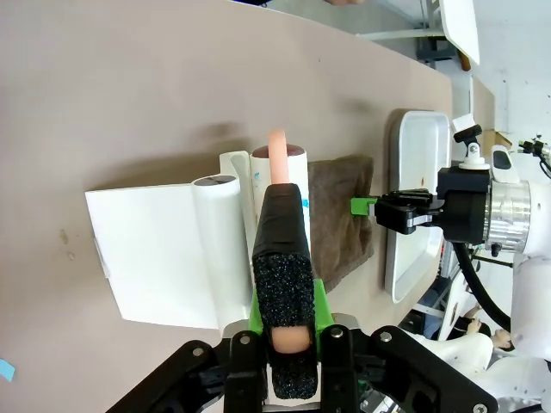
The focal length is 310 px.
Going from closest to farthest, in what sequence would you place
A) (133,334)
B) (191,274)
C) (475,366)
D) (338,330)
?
(338,330)
(191,274)
(133,334)
(475,366)

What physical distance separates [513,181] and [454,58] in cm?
343.1

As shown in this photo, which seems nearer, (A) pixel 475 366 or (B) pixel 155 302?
(B) pixel 155 302

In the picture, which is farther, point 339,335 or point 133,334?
point 133,334

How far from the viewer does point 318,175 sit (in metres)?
0.346

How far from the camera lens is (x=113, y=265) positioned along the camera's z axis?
19.7 cm

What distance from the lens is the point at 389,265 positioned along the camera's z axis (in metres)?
0.547

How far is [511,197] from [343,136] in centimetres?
21.6

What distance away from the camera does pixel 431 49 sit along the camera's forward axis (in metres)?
2.738

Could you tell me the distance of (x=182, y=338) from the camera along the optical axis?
261 mm

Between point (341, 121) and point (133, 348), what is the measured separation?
0.337 meters

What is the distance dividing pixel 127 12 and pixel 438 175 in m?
0.321

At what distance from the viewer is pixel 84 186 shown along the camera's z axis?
18.0 cm

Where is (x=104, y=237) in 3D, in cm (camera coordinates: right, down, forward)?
(-12.1, 1.0, 19.0)

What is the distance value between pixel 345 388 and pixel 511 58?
3.664m

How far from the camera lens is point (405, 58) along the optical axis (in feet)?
1.572

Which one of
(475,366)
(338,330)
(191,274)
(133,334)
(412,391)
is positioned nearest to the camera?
(412,391)

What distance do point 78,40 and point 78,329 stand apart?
0.206 meters

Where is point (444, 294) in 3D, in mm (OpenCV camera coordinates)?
(1272, 562, 2154)

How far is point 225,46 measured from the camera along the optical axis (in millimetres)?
233

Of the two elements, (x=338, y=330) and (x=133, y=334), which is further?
(x=133, y=334)

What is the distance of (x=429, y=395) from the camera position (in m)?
0.075

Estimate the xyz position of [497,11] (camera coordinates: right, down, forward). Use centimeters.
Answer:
(226.3, -221.4, 212.4)
